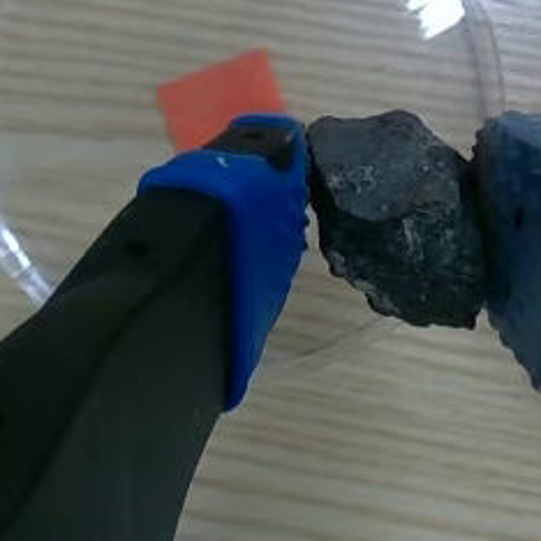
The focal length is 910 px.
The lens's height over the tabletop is 0.168 m.
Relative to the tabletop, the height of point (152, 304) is 0.073 m.
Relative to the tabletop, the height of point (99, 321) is 0.077 m.
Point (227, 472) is 0.000 m above the tabletop.
